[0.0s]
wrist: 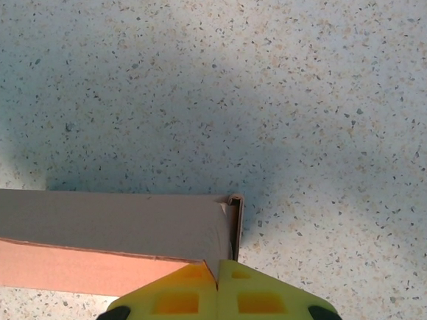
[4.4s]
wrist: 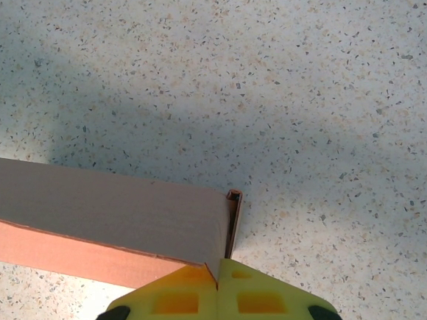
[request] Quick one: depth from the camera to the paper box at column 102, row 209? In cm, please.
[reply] 9.8
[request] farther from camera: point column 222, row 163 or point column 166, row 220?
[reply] point column 222, row 163
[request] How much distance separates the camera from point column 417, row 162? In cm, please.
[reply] 19.3
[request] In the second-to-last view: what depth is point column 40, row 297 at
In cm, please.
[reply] 21.9
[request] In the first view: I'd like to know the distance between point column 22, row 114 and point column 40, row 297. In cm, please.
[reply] 14.8
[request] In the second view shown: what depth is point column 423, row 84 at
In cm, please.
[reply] 20.0
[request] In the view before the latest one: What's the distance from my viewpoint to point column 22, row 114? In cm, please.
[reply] 23.7
